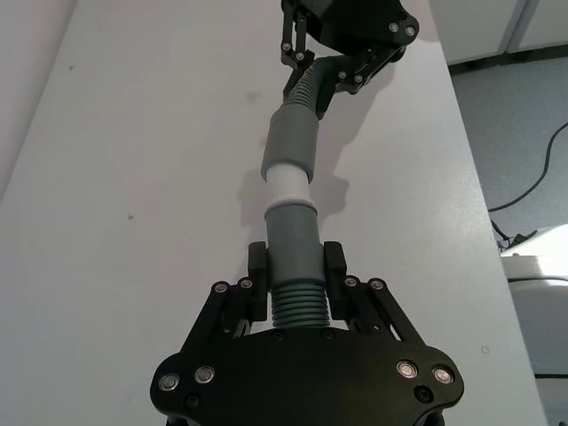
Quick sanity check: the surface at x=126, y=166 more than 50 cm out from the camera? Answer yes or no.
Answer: No
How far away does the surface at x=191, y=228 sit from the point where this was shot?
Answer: Roughly 33.9 cm
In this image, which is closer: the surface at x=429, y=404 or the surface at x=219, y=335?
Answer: The surface at x=429, y=404
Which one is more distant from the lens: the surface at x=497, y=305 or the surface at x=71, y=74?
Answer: The surface at x=71, y=74
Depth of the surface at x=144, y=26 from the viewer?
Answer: Roughly 55.0 cm
